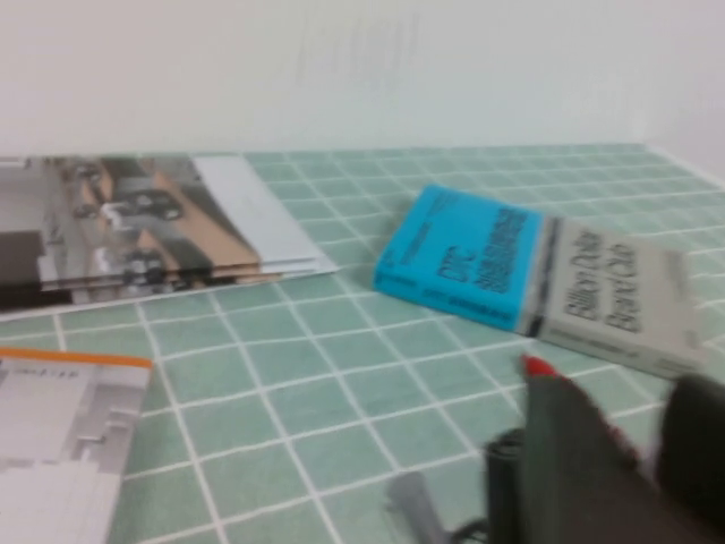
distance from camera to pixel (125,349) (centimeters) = 42.0
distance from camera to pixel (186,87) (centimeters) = 68.1
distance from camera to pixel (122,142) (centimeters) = 68.0
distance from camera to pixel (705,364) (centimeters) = 47.0
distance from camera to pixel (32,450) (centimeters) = 31.8
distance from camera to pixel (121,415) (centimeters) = 34.7
